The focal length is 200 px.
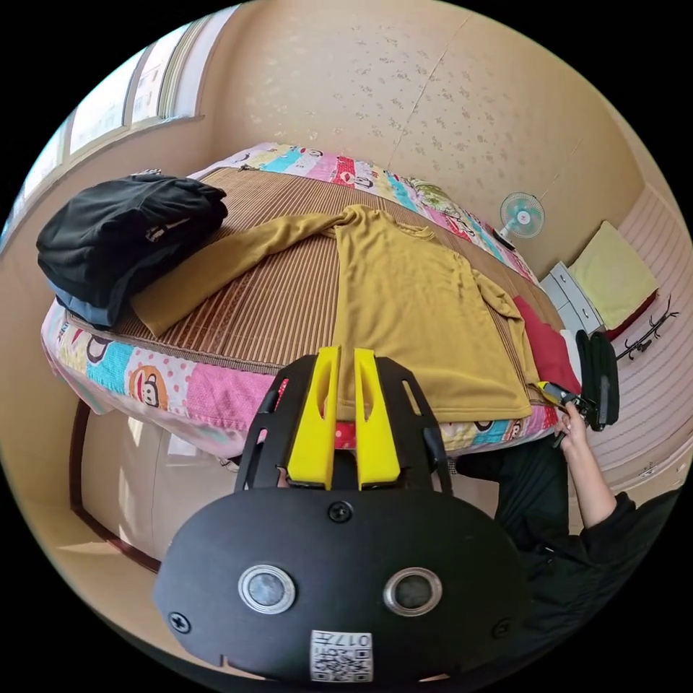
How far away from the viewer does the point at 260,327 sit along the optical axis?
1.080 feet

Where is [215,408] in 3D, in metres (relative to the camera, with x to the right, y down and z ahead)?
(-0.198, 0.079, 0.255)

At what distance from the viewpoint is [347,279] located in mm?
424

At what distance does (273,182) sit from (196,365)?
849 millimetres

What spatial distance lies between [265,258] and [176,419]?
37.7 cm

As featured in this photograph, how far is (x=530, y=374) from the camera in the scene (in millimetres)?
509

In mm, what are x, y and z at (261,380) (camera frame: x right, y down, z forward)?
(-133, 39, 287)

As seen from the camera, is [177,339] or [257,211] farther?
[257,211]

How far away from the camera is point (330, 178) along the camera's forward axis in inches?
33.01

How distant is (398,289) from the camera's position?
46.9cm

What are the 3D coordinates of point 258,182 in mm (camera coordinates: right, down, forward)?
(-384, -719, 620)

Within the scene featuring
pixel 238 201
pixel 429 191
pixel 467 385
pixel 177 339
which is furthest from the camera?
pixel 429 191

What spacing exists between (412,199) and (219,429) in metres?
1.549

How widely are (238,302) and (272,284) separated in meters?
0.080

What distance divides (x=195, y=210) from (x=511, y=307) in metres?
0.977

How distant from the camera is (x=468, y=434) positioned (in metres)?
0.364

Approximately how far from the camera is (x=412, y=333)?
41.4cm

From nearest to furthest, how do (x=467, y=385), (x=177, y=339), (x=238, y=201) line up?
(x=177, y=339) → (x=467, y=385) → (x=238, y=201)

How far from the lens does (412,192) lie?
1190mm

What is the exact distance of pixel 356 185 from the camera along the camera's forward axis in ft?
2.845

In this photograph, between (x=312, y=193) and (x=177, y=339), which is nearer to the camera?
(x=177, y=339)

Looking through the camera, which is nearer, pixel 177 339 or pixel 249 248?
pixel 177 339

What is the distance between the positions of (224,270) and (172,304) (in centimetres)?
12.7
